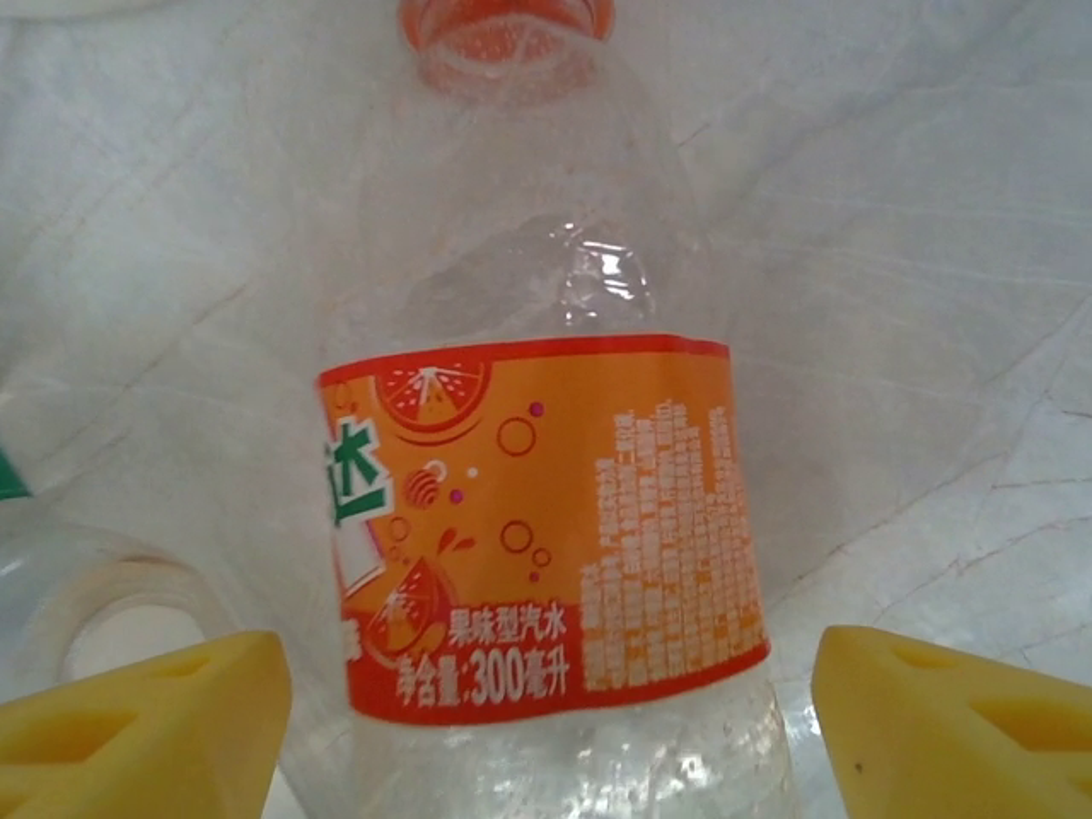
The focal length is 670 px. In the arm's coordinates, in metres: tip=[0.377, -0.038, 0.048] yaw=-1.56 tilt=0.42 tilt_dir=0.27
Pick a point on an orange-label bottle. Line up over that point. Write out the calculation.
Orange-label bottle: at (546, 514)
Spot straight below the gripper: (548, 664)
Error right in the image: about 0.001 m
Error up in the image: about 0.025 m
Image right, in the arm's axes = (cos(yaw), sin(yaw)) = (cos(-1.56), sin(-1.56)) = (0.011, -1.000)
Image up, in the arm's axes = (-sin(yaw), cos(yaw)) = (1.000, 0.011)
Move = error right * image right + error up * image up = 0.001 * (0.011, -1.000) + 0.025 * (1.000, 0.011) = (0.025, -0.001) m
Goal = tip + move = (0.377, -0.038) + (0.025, -0.001) = (0.402, -0.039) m
Distance to move = sqrt(0.025^2 + (-0.001)^2) = 0.025 m
Lined up before moving (within 0.02 m)? 0.025 >= 0.02, so no
